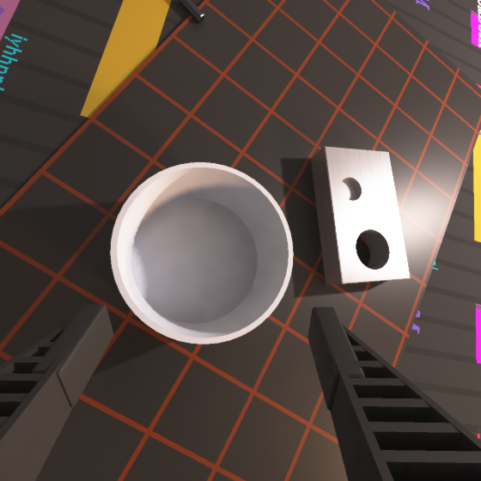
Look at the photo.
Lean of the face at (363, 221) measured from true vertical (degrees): 90 deg
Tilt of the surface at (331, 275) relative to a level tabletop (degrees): 90 deg
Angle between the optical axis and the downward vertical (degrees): 19 deg
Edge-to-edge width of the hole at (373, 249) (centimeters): 2.7 cm
